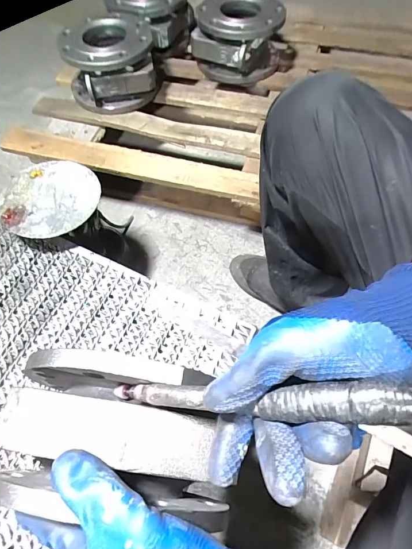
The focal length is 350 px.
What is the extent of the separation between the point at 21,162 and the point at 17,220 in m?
0.480

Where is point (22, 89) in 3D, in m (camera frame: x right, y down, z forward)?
(-0.566, -0.569, 1.091)

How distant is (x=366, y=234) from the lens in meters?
0.376

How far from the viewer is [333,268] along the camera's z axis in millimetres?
550

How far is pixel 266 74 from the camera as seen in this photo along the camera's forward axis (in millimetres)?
915

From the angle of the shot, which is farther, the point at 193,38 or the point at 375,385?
the point at 193,38

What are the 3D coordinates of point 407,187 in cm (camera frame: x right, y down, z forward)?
(19.5, -8.4, 34.7)

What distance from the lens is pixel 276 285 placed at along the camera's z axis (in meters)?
0.600

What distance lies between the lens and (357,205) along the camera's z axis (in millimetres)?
374

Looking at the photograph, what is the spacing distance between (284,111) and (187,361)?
1.111 feet

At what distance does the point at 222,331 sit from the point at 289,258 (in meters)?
0.155

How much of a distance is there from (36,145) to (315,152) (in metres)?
0.636

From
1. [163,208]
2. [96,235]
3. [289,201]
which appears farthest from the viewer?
[163,208]

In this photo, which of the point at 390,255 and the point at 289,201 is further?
the point at 289,201

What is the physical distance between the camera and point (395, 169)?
1.153 ft

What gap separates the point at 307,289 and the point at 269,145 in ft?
0.874

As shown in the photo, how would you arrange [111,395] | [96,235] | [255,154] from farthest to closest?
1. [255,154]
2. [96,235]
3. [111,395]

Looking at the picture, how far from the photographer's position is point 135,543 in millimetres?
204

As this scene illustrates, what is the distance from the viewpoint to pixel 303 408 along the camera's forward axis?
192mm

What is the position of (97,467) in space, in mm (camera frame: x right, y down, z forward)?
(-73, 131, 233)

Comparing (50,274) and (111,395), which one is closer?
(111,395)

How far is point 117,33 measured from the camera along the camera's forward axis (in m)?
0.786

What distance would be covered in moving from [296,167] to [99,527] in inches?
14.71
